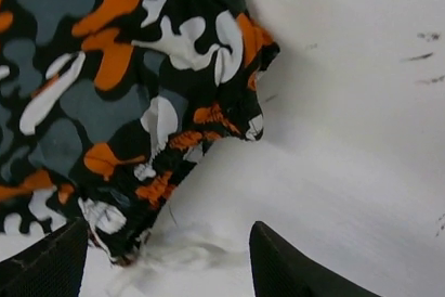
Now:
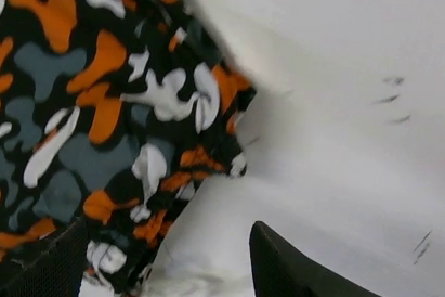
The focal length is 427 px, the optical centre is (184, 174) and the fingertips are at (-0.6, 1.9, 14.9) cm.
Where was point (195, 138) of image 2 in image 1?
[212, 92]
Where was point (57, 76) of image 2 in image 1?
[62, 18]
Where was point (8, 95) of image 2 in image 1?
[6, 36]
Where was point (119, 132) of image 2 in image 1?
[128, 81]
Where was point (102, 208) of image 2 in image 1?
[104, 163]
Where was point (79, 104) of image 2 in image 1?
[85, 49]
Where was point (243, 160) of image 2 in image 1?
[260, 123]
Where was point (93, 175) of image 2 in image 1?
[97, 125]
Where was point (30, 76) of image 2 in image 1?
[32, 16]
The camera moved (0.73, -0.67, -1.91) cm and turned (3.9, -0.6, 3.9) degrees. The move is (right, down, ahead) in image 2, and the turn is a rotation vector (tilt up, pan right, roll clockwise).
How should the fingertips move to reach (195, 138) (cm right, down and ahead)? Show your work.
In image 1: (212, 92)
Lens distortion: small
With the camera's turn undone = (212, 92) rotated by (-3.9, 0.6, -3.9) degrees = (212, 120)
Disparity in y = 120 - 138 = -18 px
Pixels from centre = 120 - 174 = -54 px
Depth = (focal length × move down - pixels from centre × move ahead) / disparity = (427 × (-0.67) - (-54) × (-1.91)) / (-18) = (-286.09 - 103.14) / (-18) = -389.23 / (-18) = 21.6 cm
Right of the camera = (x - centre x) × depth / focal length = (195 - 184) × 21.6 / 427 = 0.6 cm
Down from the camera = (y - centre y) × depth / focal length = (138 - 174) × 21.6 / 427 = -1.8 cm
From the fingertips = (right, down, depth) - fingertips = (0.6, -1.8, 21.6) - (-0.6, 1.9, 14.9) = (1.2, -3.7, 6.7) cm
Would the fingertips close on that exact spot? no
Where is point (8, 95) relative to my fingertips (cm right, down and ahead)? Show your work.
In image 1: (6, 36)
Lens distortion: small, but the shift is too small to rely on once the turn is undone
Estimated depth ≈ 28.7 cm
Right of the camera = (x - centre x) × depth / focal length = (8 - 184) × 28.7 / 427 = -11.8 cm
Down from the camera = (y - centre y) × depth / focal length = (95 - 174) × 28.7 / 427 = -5.3 cm
From the fingertips = (right, down, depth) - fingertips = (-11.8, -5.3, 28.7) - (-0.6, 1.9, 14.9) = (-11.2, -7.2, 13.8) cm
Would the fingertips close on that exact spot? no
